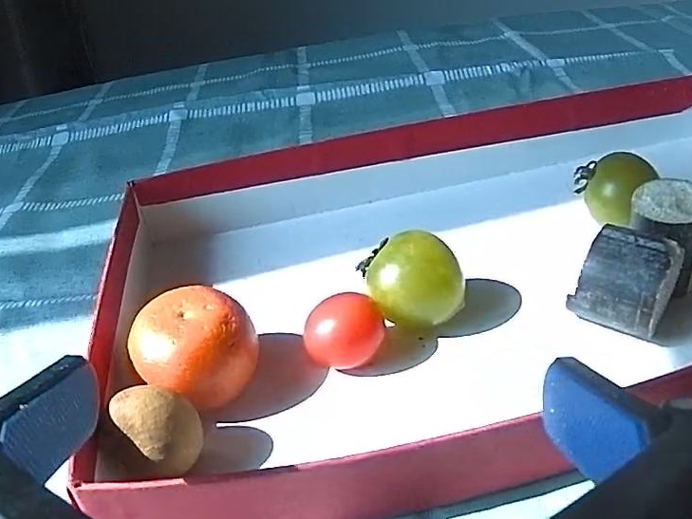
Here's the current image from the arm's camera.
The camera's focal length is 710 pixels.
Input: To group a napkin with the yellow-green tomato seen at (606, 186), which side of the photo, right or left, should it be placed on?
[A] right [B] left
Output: A
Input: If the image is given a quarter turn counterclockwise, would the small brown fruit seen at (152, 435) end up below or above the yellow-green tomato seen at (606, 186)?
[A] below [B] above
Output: A
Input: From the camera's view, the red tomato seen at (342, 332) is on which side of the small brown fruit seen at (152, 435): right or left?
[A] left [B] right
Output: B
